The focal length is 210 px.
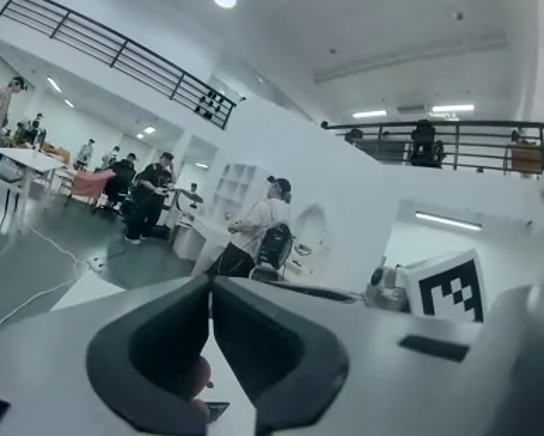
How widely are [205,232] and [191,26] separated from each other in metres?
5.07

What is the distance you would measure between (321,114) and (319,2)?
4544mm

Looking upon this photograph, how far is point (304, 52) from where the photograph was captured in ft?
16.34

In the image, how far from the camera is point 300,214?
2800mm

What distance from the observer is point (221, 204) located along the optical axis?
12.272 ft

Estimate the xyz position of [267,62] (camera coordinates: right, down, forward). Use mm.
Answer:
(122, -4603, 5432)

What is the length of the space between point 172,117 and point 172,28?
2299 mm

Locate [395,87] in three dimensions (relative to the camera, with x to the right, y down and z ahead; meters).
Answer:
(3.958, -3.623, 5.588)

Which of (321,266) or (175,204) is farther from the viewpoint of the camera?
(175,204)

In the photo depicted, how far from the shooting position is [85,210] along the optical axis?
2.85m

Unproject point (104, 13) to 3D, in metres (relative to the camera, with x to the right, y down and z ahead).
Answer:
(-3.229, -4.275, 2.206)

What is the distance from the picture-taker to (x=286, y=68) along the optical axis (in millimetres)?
5692

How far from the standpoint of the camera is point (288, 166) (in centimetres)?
313.9

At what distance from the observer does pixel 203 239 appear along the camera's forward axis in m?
3.51

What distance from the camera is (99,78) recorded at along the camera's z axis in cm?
264.3

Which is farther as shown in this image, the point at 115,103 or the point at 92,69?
the point at 115,103

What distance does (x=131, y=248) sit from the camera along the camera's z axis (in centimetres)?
270.0

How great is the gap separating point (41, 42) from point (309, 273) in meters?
6.08

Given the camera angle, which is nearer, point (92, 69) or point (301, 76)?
point (92, 69)

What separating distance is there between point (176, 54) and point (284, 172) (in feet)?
12.74

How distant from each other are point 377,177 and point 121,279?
2962 mm
